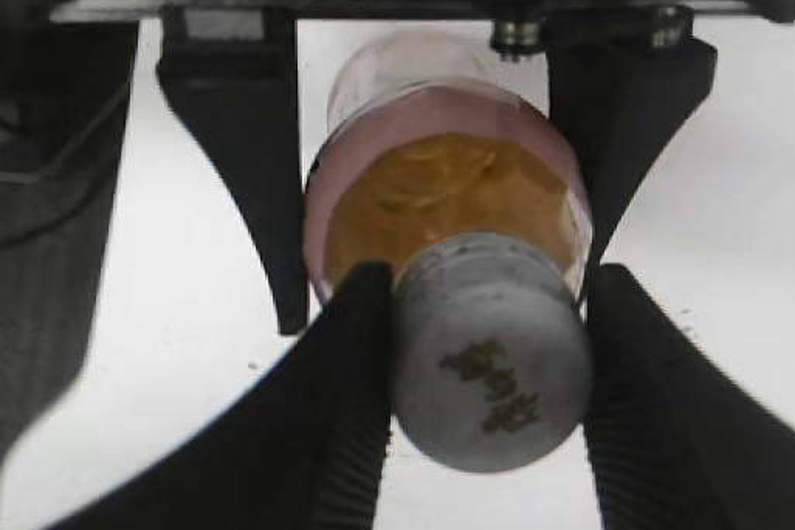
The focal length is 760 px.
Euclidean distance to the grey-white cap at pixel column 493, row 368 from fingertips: 0.017m
